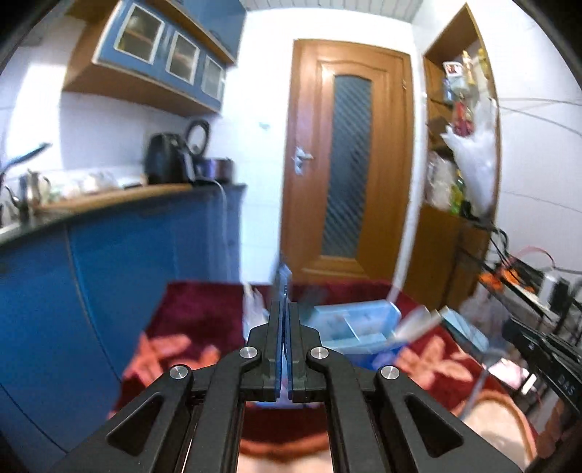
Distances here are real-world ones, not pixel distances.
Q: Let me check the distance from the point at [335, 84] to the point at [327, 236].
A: My estimate is 41.8 inches.
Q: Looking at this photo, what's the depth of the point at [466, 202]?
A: About 31.0 inches from the camera.
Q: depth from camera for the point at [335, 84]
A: Close to 46.4 inches.
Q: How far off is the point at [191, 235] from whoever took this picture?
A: Approximately 37.9 inches.
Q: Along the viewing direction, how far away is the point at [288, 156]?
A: 54.2 inches, roughly.
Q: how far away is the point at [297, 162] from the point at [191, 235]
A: Looks like 32.5 inches.
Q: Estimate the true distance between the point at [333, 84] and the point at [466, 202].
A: ~43.2 inches
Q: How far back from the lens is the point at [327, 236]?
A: About 59.4 inches.
